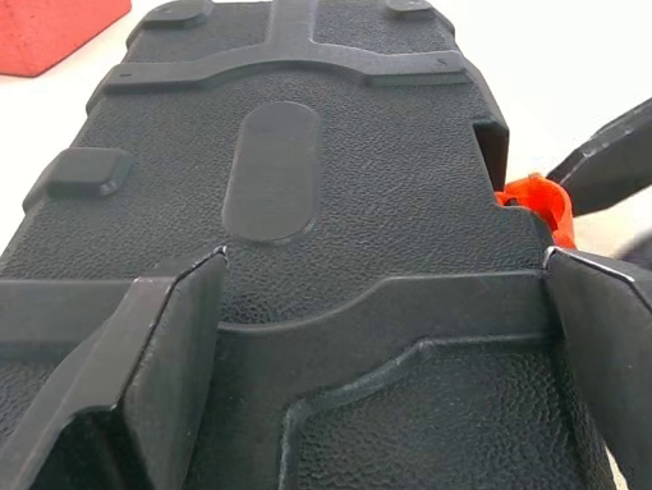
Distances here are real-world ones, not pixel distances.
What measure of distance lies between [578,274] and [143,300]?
2.82 inches

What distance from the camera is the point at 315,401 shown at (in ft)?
0.29

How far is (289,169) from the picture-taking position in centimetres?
13.5

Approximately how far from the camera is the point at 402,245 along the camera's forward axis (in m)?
0.11

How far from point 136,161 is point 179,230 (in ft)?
0.11

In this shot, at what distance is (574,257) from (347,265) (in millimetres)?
46

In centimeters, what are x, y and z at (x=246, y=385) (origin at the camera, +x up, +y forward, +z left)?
(-2.5, 9.0, 1.4)

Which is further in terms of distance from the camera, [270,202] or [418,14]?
[418,14]

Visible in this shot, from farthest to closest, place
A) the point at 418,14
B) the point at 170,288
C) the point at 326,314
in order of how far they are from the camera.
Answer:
the point at 418,14 > the point at 326,314 > the point at 170,288

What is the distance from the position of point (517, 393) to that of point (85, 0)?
358mm

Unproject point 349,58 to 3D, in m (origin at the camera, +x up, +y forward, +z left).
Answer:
(0.063, 0.170, -0.008)

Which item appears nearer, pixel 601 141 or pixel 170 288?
pixel 170 288

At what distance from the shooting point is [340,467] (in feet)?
0.28

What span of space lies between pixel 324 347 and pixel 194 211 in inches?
2.07

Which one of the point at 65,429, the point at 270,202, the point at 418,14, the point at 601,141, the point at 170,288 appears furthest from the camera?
the point at 418,14

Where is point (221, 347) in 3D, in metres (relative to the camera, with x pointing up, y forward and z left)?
(-0.019, 0.095, 0.019)

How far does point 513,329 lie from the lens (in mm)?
96

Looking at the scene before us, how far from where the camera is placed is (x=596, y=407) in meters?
0.08

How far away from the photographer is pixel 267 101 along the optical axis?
159 millimetres

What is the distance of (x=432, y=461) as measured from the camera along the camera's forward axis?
85mm

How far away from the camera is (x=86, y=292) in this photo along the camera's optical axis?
0.348 ft

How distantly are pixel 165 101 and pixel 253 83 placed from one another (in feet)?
0.09

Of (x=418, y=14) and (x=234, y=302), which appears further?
(x=418, y=14)
